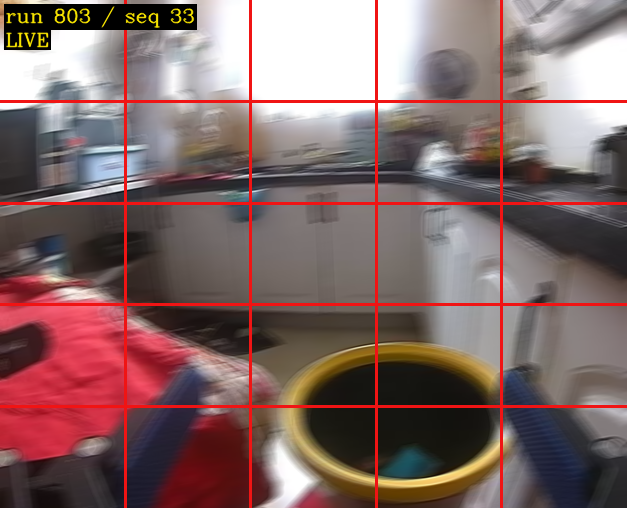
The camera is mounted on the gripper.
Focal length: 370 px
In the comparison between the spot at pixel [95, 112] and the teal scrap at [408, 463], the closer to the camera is the teal scrap at [408, 463].
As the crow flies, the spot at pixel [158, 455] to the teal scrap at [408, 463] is 424 millimeters.
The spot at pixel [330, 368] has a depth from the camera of 466 millimeters.
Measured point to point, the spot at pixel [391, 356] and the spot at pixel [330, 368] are 90 millimeters apart.
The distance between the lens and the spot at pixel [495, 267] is 529 millimeters.
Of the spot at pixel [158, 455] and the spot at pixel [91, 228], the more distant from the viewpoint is the spot at pixel [91, 228].
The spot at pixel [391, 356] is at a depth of 491 millimeters.
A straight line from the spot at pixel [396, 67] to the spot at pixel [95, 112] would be 1653 millimeters long.
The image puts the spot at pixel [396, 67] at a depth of 1900 millimeters.
